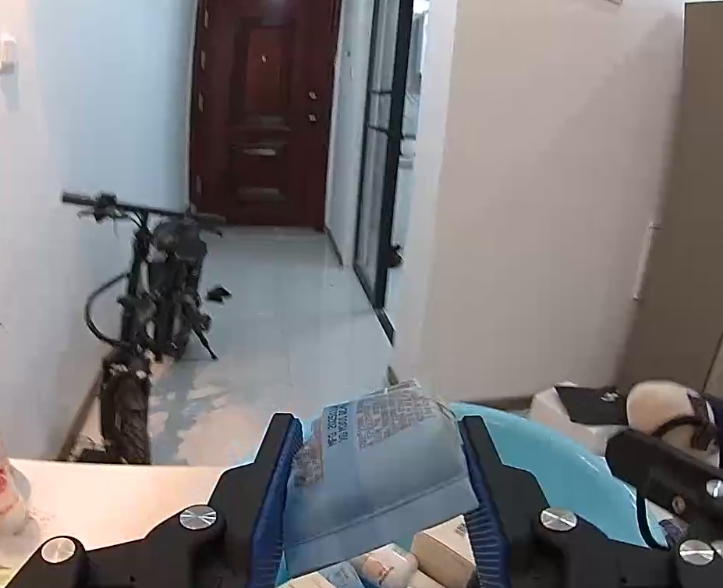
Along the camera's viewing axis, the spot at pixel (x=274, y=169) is 385 cm out.
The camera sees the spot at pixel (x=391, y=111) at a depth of 234 cm.
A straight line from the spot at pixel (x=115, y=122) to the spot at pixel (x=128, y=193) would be 40 cm long.
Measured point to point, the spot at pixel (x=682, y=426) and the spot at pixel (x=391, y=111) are 242 cm apart.
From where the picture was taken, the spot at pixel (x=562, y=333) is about 176 cm away.
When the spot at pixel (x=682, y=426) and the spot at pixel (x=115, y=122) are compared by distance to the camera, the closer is the spot at pixel (x=682, y=426).
